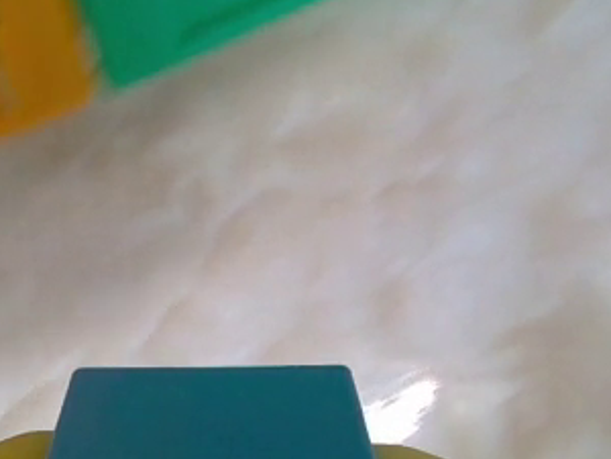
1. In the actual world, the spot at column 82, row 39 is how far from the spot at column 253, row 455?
9 cm
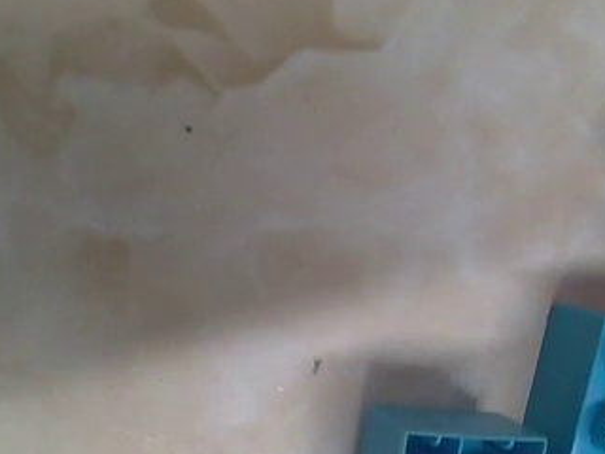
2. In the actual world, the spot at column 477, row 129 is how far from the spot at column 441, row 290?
4 cm
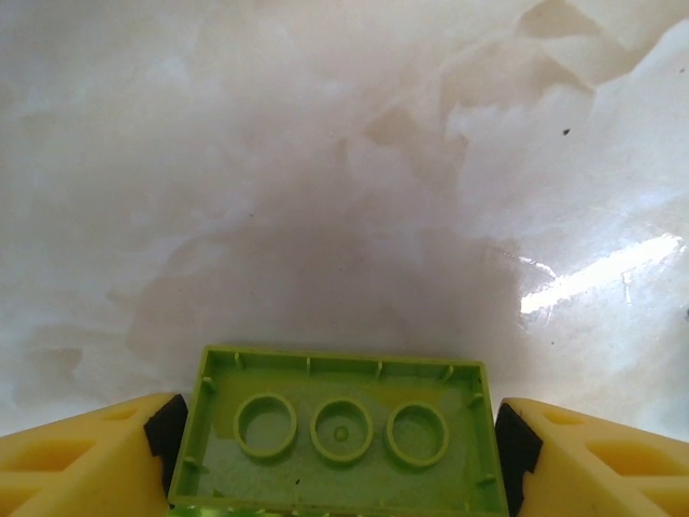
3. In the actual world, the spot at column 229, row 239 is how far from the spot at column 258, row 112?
3 cm
